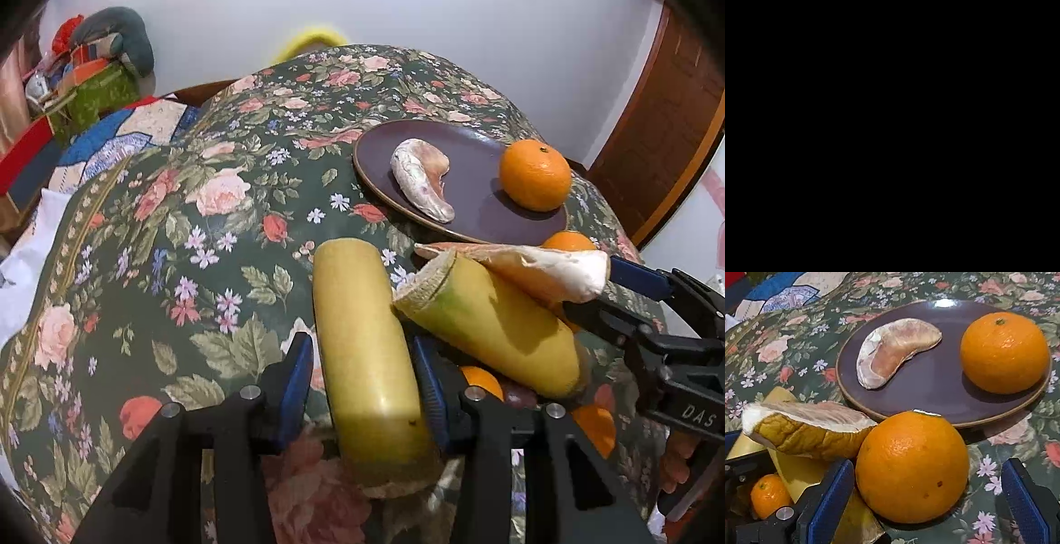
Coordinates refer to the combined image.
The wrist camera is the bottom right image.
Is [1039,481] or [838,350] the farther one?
[838,350]

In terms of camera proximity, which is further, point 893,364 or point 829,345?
point 829,345

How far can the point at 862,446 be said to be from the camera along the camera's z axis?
0.130 m

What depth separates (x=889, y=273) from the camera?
0.480 m

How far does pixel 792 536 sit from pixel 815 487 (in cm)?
2.4

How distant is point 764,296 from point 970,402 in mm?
925

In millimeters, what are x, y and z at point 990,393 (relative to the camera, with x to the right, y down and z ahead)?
(74, -11, 184)

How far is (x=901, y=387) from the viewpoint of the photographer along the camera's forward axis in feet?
0.690

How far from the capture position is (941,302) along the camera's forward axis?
278 millimetres

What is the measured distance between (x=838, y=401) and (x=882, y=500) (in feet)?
0.376

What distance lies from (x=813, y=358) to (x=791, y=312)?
6.08 inches

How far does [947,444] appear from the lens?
121 millimetres

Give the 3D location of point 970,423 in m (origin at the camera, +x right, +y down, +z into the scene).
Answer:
(0.048, 0.010, 0.152)

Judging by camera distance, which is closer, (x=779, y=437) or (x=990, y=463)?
(x=779, y=437)

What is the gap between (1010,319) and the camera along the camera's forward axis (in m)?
0.158

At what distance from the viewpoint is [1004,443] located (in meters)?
0.157

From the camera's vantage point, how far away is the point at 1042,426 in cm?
15.9
